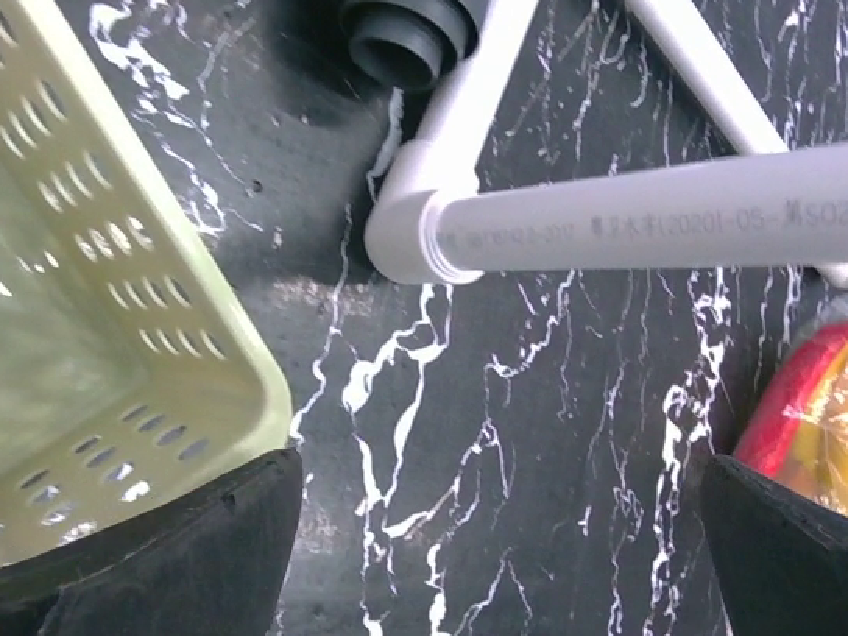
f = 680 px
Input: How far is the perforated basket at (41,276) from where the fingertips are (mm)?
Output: 145 millimeters
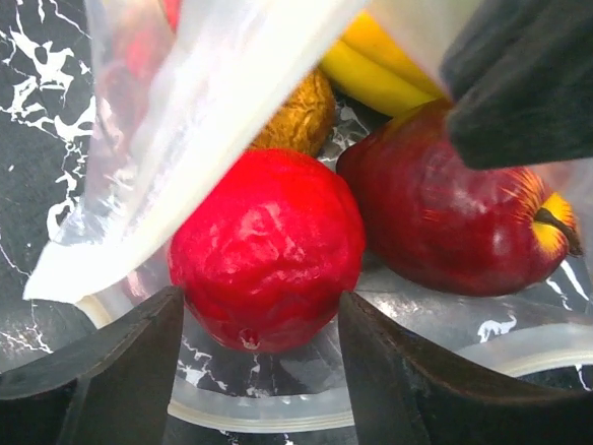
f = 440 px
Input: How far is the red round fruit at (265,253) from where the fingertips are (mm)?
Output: 22 millimeters
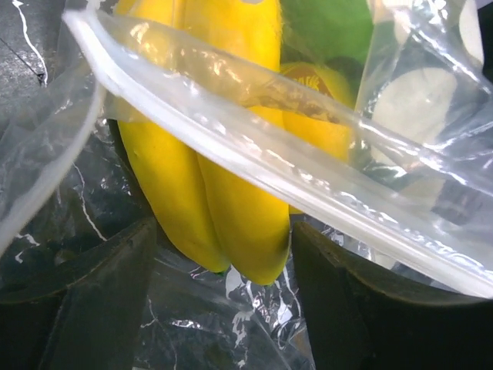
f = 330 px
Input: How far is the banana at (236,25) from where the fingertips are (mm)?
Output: 82 millimeters
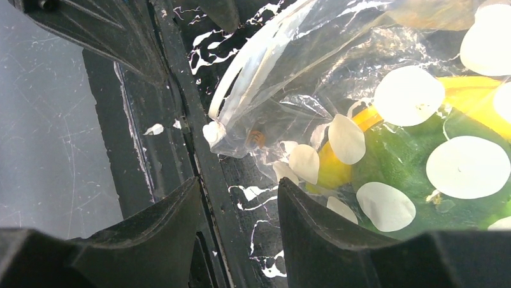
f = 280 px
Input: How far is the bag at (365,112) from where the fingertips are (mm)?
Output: 76 millimeters
